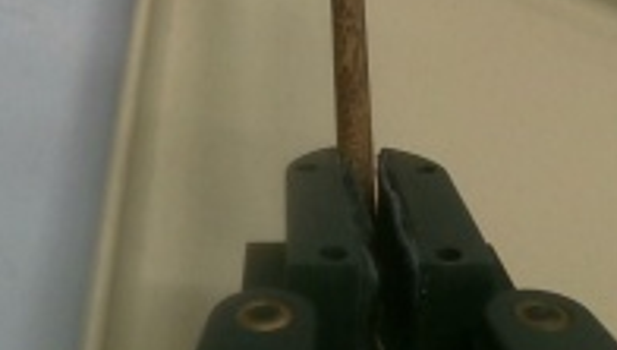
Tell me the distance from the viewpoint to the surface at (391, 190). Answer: About 3.7 inches
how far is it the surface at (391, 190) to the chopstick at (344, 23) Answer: About 1.6 inches
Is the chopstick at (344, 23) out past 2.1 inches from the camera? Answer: Yes
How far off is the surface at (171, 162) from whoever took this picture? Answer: About 5.5 inches
